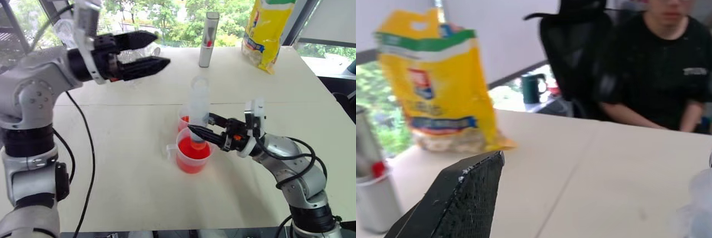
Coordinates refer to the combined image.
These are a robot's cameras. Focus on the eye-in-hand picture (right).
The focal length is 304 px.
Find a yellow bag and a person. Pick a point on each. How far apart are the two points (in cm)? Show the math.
Yellow bag: at (440, 81), depth ≈ 54.9 cm
Person: at (666, 61), depth ≈ 102.1 cm
Difference across the image ≈ 57.7 cm
Depth difference = 102.1 - 54.9 = 47.2 cm
Straight-line distance = sqrt(difference across the image^2 + depth difference^2) = sqrt(57.7^2 + 47.2^2) = 74.5 cm
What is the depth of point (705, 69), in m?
1.051
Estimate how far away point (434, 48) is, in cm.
52.5
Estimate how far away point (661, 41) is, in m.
1.001
